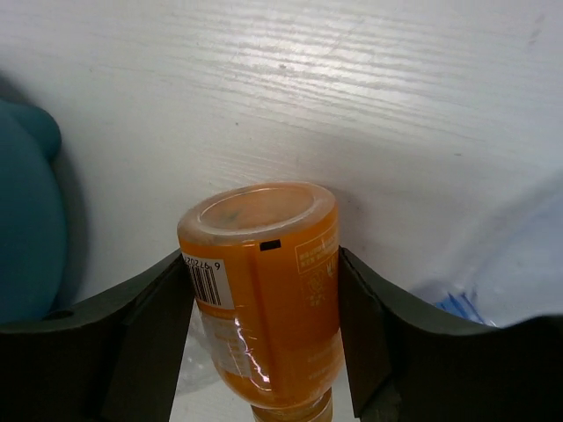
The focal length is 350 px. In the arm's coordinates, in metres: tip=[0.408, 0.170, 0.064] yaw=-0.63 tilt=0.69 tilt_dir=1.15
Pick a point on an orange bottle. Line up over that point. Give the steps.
Orange bottle: pixel (264, 290)
Spot straight below the gripper: (267, 254)
Error right in the image ≈ 0.007 m
Error up in the image ≈ 0.000 m
Image right, in the arm's axes = (cos(yaw), sin(yaw)) = (cos(-0.63), sin(-0.63)) = (0.808, -0.589)
Image up, in the arm's axes = (-sin(yaw), cos(yaw)) = (0.589, 0.808)
Move = error right × image right + error up × image up = 0.007 × (0.808, -0.589) + 0.000 × (0.589, 0.808) = (0.006, -0.004) m
New position = tip + move = (0.408, 0.170) + (0.006, -0.004) = (0.414, 0.166) m
Length of the move = √(0.006² + (-0.004)²) = 0.007 m
Lined up to begin with (within 0.02 m)? 0.007 < 0.02, so yes
